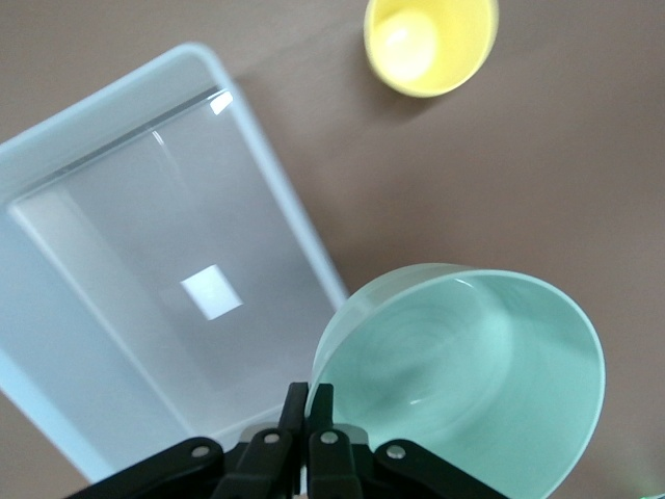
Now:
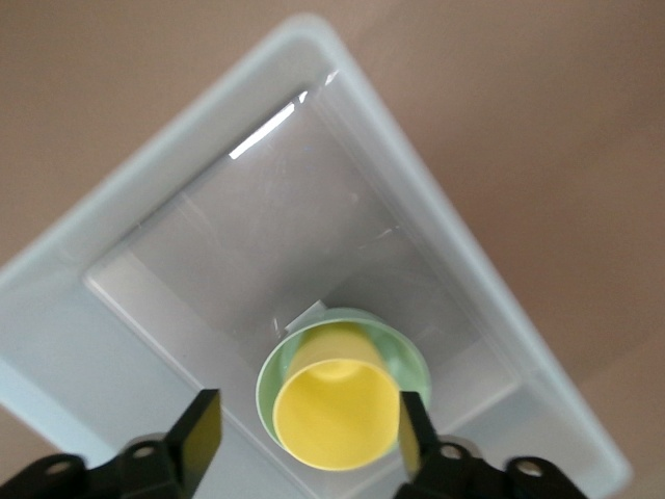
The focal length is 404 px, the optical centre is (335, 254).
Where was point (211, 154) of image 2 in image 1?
[134, 123]
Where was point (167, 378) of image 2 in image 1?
[72, 305]
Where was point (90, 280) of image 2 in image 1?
[14, 208]
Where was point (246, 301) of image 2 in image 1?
[152, 253]
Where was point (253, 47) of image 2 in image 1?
[187, 38]
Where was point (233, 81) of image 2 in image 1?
[133, 77]
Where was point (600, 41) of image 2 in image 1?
[479, 98]
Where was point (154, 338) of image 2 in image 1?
[66, 269]
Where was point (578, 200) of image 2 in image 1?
[444, 224]
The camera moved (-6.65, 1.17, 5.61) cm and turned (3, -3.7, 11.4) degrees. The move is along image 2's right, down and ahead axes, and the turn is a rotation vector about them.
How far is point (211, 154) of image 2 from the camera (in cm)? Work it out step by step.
Match in image 1: (134, 123)
Lens distortion: small
Corrected for the turn = (134, 123) rotated by (-3, 3.7, -11.4) degrees = (149, 187)
Disparity in x = 149 − 211 = -62 px
Pixels from centre = 149 − 335 = -186 px
Depth = (focal length × move right − pixels from centre × move ahead) ÷ disparity = (404 × (-6.65) − (-186) × 5.61) ÷ (-62) = (-2686.6 − (-1043.46)) ÷ (-62) = -1643.14 ÷ (-62) = 26.5 cm
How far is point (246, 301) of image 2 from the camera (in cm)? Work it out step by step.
Match in image 1: (152, 253)
Lens distortion: small
Corrected for the turn = (152, 253) rotated by (-3, 3.7, -11.4) degrees = (187, 307)
Disparity in x = 187 − 246 = -59 px
Pixels from centre = 187 − 335 = -148 px
Depth = (focal length × move right − pixels from centre × move ahead) ÷ disparity = (404 × (-6.65) − (-148) × 5.61) ÷ (-59) = (-2686.6 − (-830.28)) ÷ (-59) = -1856.32 ÷ (-59) = 31.5 cm
